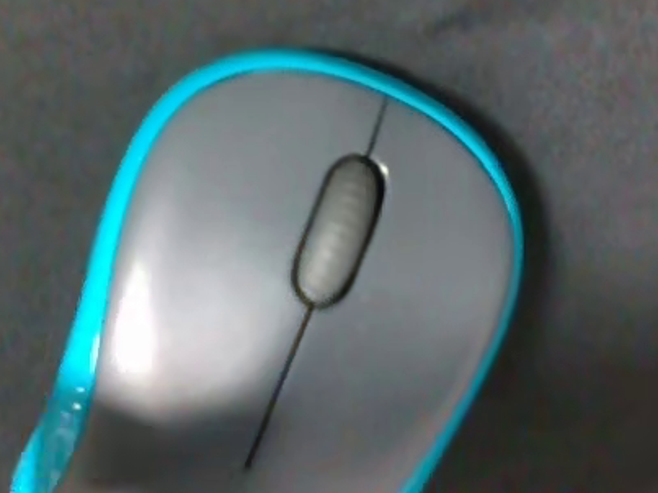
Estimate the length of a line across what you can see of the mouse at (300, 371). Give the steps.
Real span ≈ 5.8 cm
Edge pixels: (80, 297), (457, 424)
Span in pixels = sqrt((457 - 80)^2 + (424 - 297)^2) = 398 px
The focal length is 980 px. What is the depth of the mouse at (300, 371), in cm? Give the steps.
Depth = focal length * real span / span in pixels = 980 * 5.8 / 398 = 14.3 cm
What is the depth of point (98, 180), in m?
0.163
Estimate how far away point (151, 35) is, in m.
0.156
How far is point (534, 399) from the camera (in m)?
0.174
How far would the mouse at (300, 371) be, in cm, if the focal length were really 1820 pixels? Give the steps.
Depth = focal length * real span / span in pixels = 1820 * 5.8 / 398 = 26.5 cm
